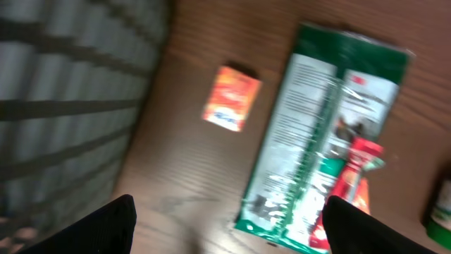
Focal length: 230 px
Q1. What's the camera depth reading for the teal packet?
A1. 11.3 in

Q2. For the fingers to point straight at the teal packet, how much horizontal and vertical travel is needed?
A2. right: 5.9 in / up: 0.4 in

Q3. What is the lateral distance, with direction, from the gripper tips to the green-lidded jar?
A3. right: 11.3 in

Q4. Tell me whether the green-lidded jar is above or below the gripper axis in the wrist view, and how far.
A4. down: 7.1 in

